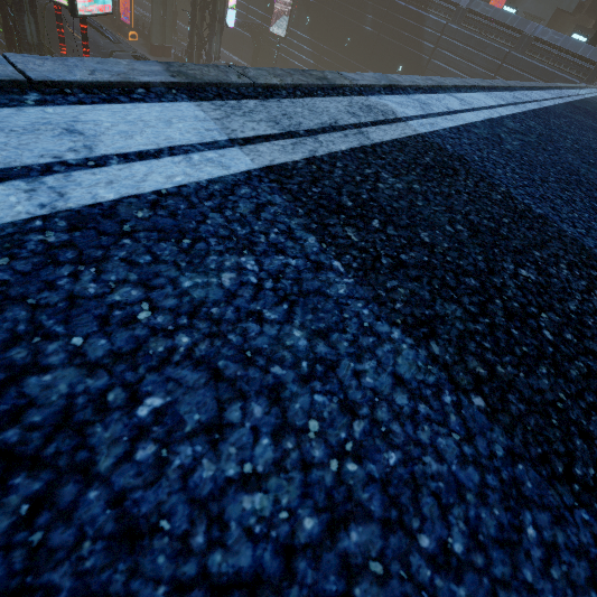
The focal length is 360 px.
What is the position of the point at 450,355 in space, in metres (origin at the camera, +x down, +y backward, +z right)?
(0.17, -1.08, 0.47)

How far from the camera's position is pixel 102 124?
56.3 inches

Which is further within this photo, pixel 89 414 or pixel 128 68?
pixel 128 68

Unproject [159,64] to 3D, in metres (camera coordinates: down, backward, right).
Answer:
(-1.34, -2.00, -0.79)

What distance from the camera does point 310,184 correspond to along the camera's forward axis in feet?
5.18

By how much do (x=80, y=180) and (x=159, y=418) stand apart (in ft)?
2.80

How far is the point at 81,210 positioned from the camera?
1074 mm

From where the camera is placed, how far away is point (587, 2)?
1512 inches

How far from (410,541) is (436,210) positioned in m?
1.48

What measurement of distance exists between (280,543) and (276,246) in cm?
82

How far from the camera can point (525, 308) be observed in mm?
1375

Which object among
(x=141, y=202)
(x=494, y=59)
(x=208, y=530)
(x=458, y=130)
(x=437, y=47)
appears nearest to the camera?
(x=208, y=530)

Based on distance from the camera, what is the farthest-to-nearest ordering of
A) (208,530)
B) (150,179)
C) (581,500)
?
(150,179)
(581,500)
(208,530)

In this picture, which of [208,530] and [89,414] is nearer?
[208,530]

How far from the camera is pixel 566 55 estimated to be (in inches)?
989

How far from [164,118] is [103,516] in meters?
1.57

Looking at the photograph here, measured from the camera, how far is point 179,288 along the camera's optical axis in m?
0.98

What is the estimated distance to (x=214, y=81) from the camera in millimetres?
2070

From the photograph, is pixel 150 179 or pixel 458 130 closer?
pixel 150 179

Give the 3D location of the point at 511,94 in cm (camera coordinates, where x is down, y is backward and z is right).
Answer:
(-365, -599, 381)

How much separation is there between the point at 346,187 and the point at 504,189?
1.33m

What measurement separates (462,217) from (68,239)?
66.4 inches

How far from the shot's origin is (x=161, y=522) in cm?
63
